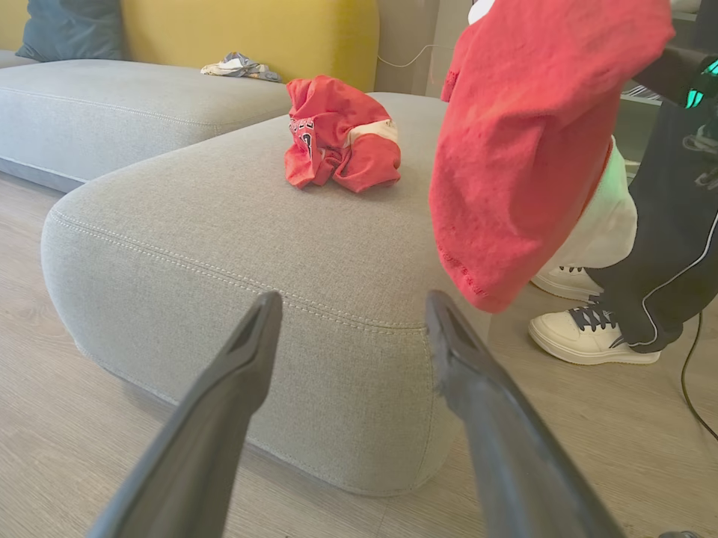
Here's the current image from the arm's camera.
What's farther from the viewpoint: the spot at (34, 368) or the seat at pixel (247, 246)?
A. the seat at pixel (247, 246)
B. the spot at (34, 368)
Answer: B.
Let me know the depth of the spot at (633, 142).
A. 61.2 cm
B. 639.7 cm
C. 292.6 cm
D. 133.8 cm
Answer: D.
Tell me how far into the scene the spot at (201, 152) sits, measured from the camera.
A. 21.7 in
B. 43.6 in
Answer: A.
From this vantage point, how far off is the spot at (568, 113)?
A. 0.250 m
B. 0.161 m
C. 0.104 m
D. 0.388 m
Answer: B.
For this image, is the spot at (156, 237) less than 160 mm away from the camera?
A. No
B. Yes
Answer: A.
